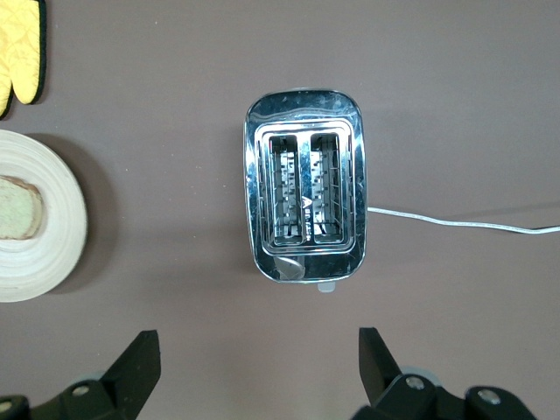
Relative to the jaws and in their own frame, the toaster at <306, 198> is 5 cm to the right, 4 cm up and 28 cm forward.
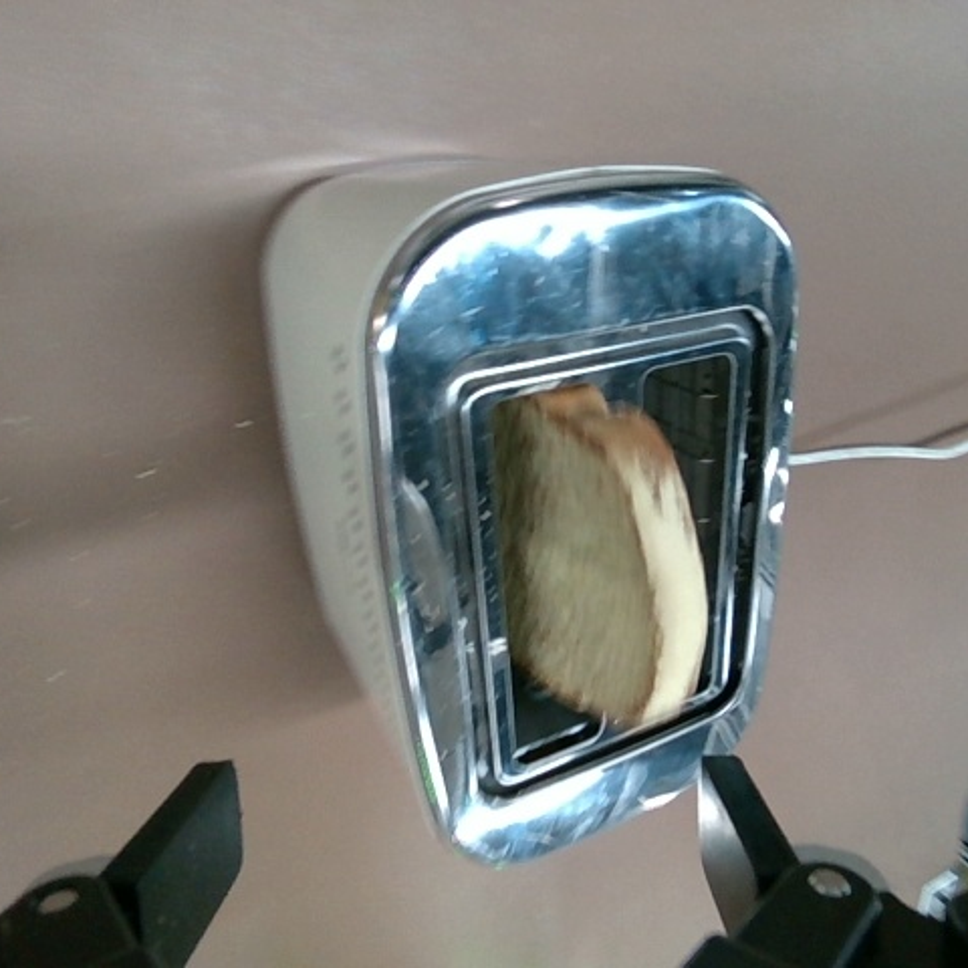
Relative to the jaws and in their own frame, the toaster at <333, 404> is 5 cm to the left, 8 cm up and 8 cm forward.
